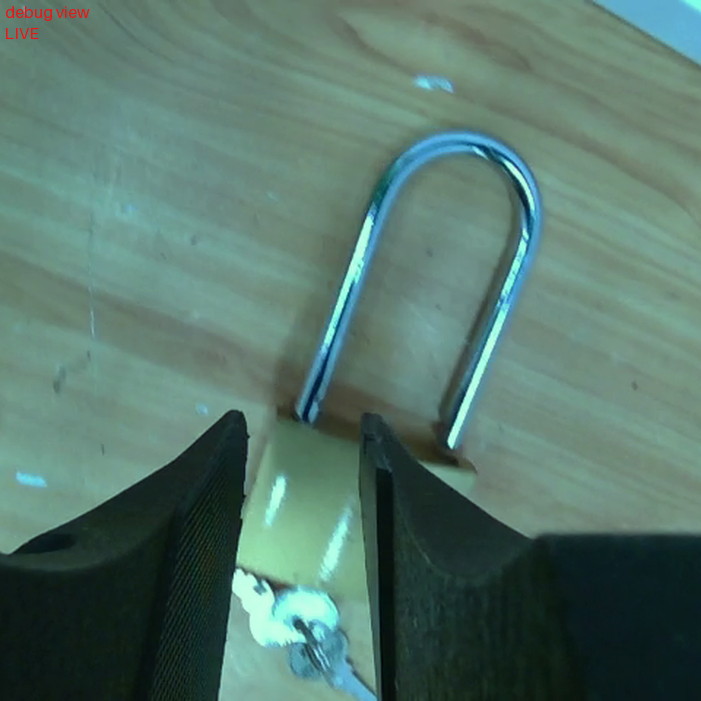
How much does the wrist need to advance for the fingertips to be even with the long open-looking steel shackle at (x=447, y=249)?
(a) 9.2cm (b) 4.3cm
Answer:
b
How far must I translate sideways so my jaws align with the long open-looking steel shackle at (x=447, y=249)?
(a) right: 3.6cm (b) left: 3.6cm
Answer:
a
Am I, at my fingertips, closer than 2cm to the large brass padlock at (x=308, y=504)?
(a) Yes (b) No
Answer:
b
